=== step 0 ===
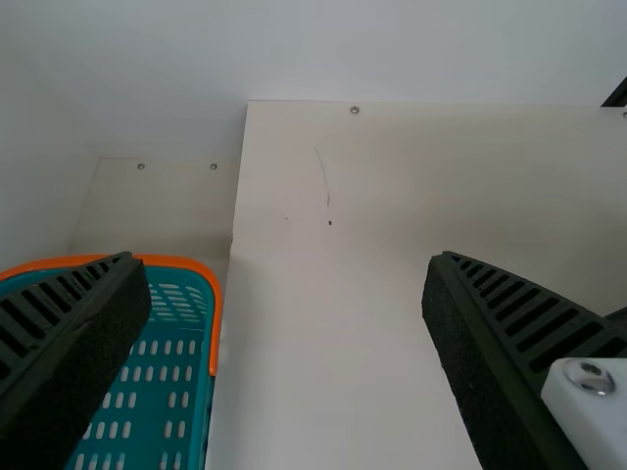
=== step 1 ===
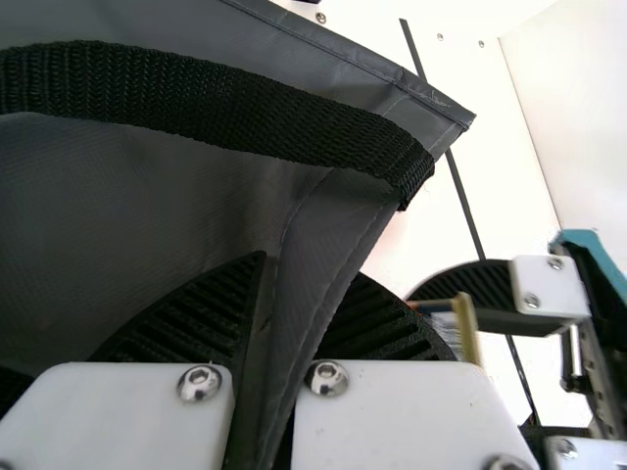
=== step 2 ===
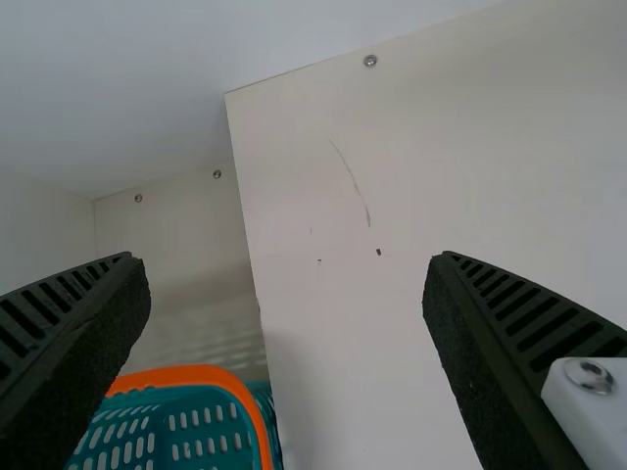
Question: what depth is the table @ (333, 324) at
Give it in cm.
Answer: about 36.1cm

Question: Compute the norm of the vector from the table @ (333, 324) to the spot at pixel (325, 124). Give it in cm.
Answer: about 21.0cm

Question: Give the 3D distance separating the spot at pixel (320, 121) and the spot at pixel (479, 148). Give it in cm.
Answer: about 16.5cm

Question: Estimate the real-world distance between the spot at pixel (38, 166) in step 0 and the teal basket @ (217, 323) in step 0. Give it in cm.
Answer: about 43.2cm

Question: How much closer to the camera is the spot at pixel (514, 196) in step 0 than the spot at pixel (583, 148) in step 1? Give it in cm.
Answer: 14.0cm

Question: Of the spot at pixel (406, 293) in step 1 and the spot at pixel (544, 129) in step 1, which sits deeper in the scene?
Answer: the spot at pixel (544, 129) in step 1

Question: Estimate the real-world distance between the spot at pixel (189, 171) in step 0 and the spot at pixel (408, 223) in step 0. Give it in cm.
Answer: about 43.5cm

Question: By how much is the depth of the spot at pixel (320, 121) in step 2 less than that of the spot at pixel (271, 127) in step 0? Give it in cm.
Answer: 17.1cm

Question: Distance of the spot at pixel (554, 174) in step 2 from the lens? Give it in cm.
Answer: about 34.9cm

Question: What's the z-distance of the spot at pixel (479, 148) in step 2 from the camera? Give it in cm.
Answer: about 37.0cm

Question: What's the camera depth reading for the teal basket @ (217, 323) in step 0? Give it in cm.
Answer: about 37.1cm

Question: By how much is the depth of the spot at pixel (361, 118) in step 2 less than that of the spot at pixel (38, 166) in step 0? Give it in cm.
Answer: 17.4cm

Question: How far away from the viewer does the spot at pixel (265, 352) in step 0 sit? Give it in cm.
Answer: about 42.5cm

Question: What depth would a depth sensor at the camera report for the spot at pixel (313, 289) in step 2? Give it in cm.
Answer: about 37.3cm

